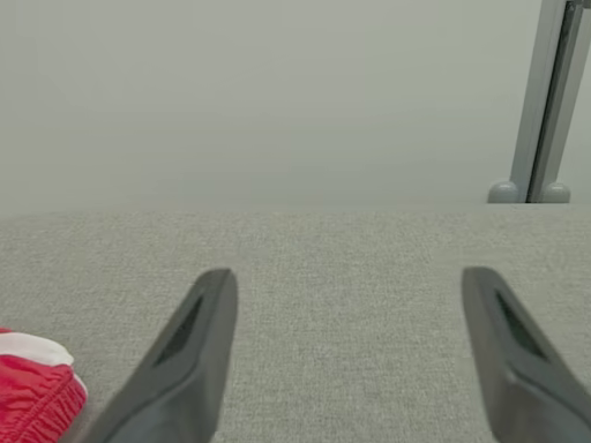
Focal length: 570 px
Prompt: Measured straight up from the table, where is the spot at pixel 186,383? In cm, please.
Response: 13.6 cm

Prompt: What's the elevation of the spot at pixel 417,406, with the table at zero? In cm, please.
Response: 0.0 cm

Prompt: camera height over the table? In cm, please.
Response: 19.0 cm

